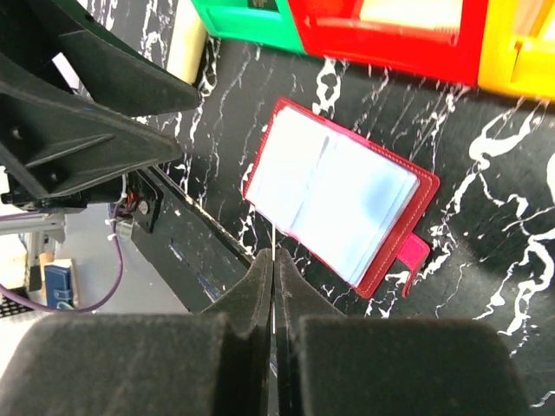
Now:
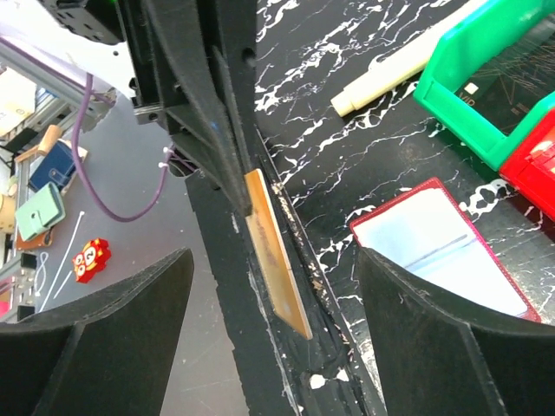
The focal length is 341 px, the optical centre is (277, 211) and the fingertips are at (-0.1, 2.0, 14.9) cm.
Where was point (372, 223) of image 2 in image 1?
[255, 182]
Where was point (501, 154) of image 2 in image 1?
[293, 34]
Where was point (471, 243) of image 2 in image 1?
[337, 141]
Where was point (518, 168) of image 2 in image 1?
[311, 38]
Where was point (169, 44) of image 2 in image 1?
out of view
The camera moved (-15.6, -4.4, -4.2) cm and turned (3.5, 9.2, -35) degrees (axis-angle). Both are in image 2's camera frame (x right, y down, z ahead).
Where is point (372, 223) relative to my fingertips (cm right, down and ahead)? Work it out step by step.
Same point in image 1: (255, 182)
Lens distortion: small
With the camera's turn undone = (255, 182) rotated by (-3.5, -9.2, 35) degrees = (218, 177)
Disparity in x = 218 - 372 = -154 px
Pixels from centre = 218 - 277 = -59 px
Depth = (focal length * move right - pixels from centre * move ahead) / disparity = (341 * (-15.6) - (-59) * (-4.2)) / (-154) = (-5319.6 - 247.8) / (-154) = -5567.4 / (-154) = 36.2 cm
Right of the camera = (x - centre x) * depth / focal length = (372 - 277) * 36.2 / 341 = 10.1 cm
Down from the camera = (y - centre y) * depth / focal length = (223 - 211) * 36.2 / 341 = 1.3 cm
Offset = (right, down, depth) - fingertips = (10.1, 1.3, 36.2) - (-0.1, 2.0, 14.9) = (10.2, -0.7, 21.3) cm
Would the fingertips close on that exact spot? no
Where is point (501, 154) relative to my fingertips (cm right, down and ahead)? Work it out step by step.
Same point in image 1: (293, 34)
Lens distortion: small
With the camera's turn undone = (293, 34) rotated by (-3.5, -9.2, 35) degrees = (330, 85)
Disparity in x = 330 - 501 = -171 px
Pixels from centre = 330 - 277 = 53 px
Depth = (focal length * move right - pixels from centre * move ahead) / disparity = (341 * (-15.6) - 53 * (-4.2)) / (-171) = (-5319.6 - (-222.6)) / (-171) = -5097 / (-171) = 29.8 cm
Right of the camera: about 19.8 cm
Down from the camera: about -5.0 cm
Offset = (right, down, depth) - fingertips = (19.8, -5.0, 29.8) - (-0.1, 2.0, 14.9) = (19.9, -7.0, 14.9) cm
Would the fingertips close on that exact spot? no
